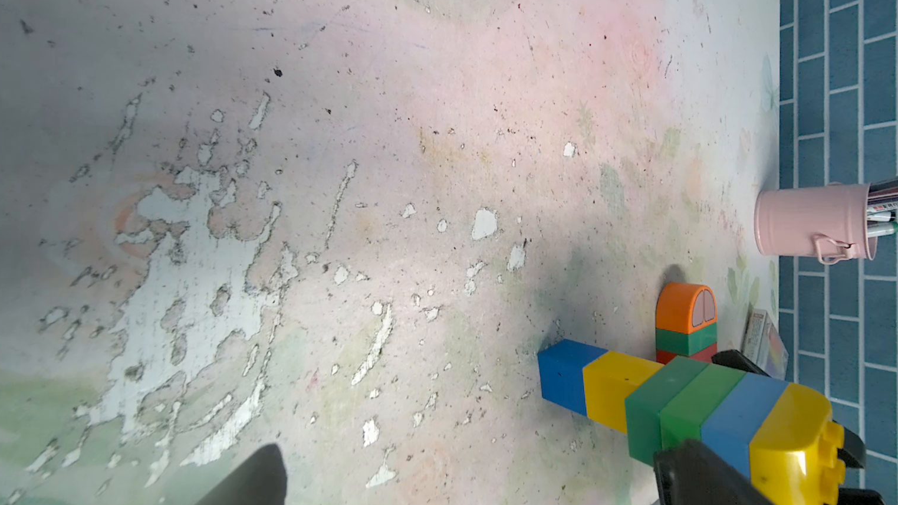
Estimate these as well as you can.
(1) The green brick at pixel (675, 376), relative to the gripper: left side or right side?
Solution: right
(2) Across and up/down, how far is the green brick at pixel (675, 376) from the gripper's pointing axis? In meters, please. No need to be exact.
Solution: right: 0.12 meters, down: 0.09 meters
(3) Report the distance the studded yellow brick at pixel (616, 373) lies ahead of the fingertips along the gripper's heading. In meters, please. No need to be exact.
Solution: 0.12 meters
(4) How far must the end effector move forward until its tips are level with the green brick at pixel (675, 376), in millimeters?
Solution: 110 millimeters
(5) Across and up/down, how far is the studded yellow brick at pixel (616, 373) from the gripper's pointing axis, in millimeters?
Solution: right: 84 millimeters, down: 101 millimeters
